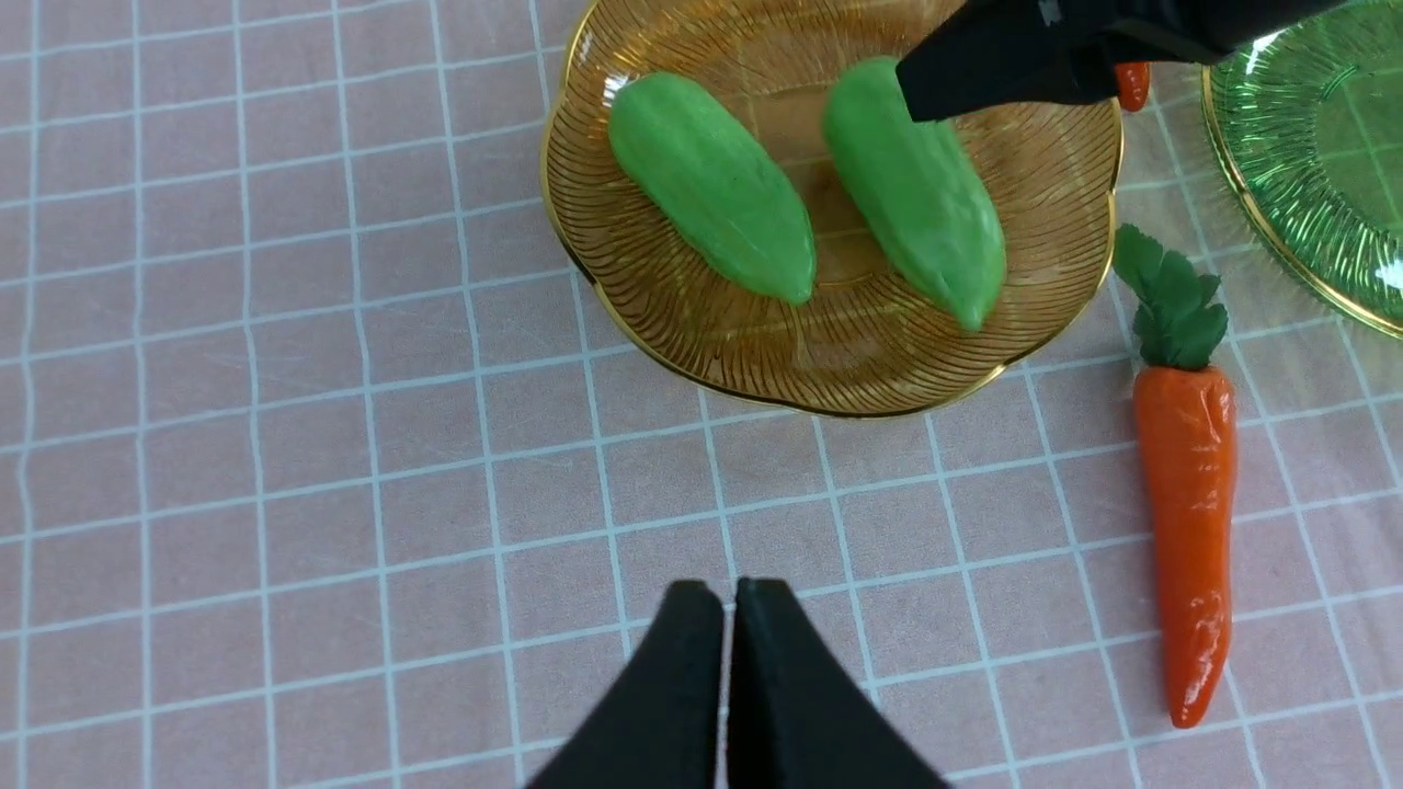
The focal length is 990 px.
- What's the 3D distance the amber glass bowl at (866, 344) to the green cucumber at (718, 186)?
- 0.095 m
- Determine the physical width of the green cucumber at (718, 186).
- 0.049 m
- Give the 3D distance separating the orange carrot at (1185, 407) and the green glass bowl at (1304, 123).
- 0.176 m
